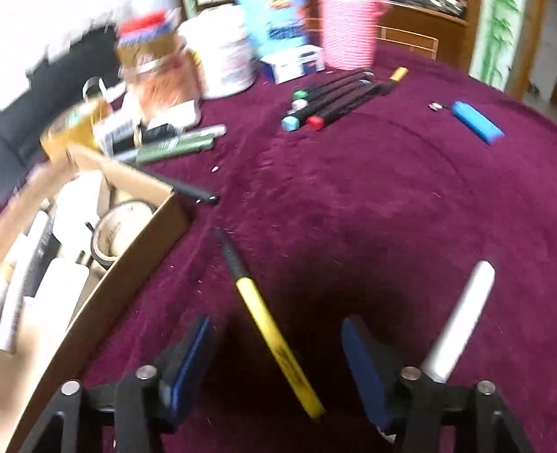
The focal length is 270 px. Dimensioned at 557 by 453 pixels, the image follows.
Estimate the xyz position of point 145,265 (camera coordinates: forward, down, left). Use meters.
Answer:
(0.158, 0.024, 0.085)

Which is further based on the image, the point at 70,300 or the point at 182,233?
the point at 182,233

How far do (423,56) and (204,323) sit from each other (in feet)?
1.93

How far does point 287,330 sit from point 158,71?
0.900 ft

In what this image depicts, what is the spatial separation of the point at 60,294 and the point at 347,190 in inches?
8.63

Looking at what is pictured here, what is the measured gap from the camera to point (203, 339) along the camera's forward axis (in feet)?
0.31

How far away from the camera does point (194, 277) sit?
16.5cm

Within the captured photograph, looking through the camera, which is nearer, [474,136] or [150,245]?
[150,245]

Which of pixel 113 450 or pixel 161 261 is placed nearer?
pixel 113 450

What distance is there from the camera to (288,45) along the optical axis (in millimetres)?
328

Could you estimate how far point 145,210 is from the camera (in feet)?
0.60

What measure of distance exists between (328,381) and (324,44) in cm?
41.2

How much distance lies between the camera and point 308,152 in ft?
0.76

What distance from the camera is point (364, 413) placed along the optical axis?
0.11 meters

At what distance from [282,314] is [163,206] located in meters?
0.10

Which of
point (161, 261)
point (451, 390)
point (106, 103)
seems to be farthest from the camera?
point (106, 103)

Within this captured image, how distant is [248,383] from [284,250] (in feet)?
0.28

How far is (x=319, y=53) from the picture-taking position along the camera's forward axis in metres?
0.33

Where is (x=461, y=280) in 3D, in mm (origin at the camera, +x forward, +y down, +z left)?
(149, 33, -122)

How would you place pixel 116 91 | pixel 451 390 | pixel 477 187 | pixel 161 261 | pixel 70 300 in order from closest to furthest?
pixel 451 390 → pixel 70 300 → pixel 161 261 → pixel 477 187 → pixel 116 91

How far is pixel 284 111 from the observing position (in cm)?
27.7

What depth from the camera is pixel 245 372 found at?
12.8cm

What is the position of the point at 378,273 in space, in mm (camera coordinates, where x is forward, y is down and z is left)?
(158, 28, -62)
